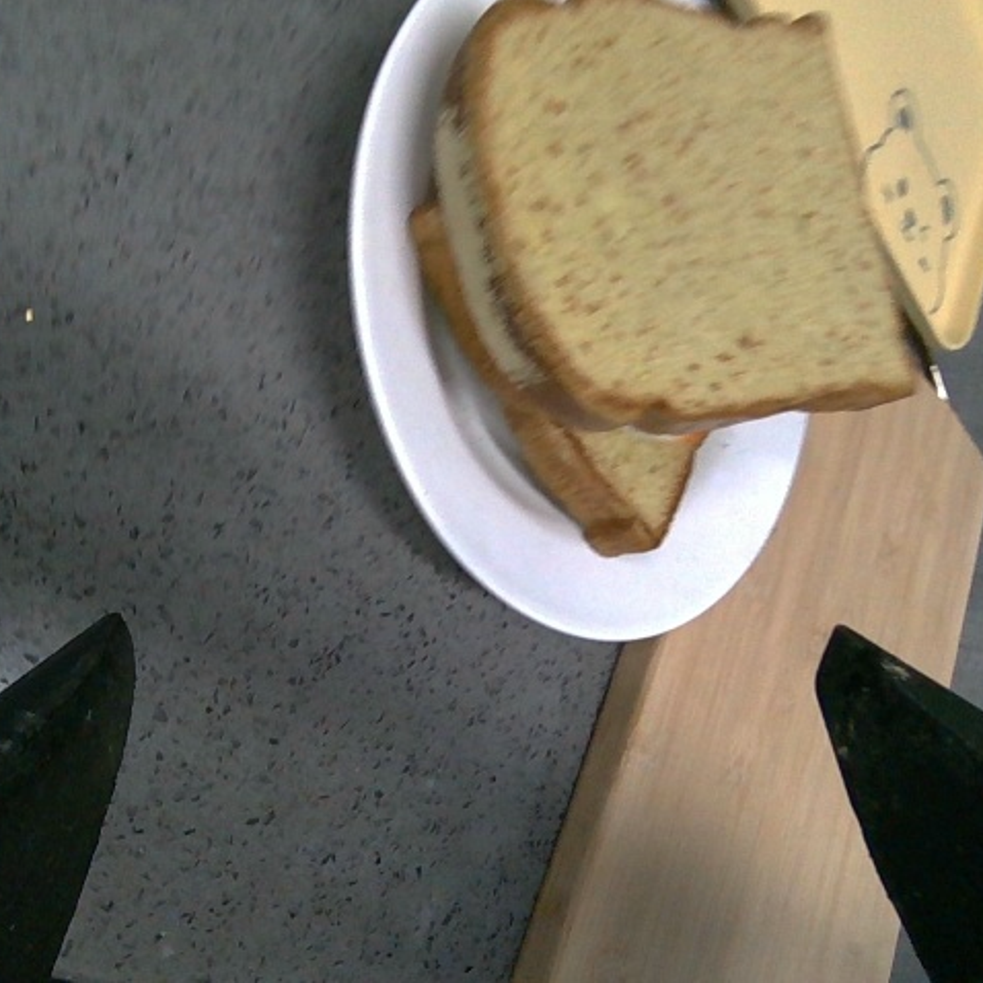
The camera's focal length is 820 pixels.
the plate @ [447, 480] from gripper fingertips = 9.8 cm.
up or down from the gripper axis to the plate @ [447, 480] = Down.
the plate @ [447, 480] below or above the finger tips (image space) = Above.
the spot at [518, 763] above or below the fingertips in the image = Below.
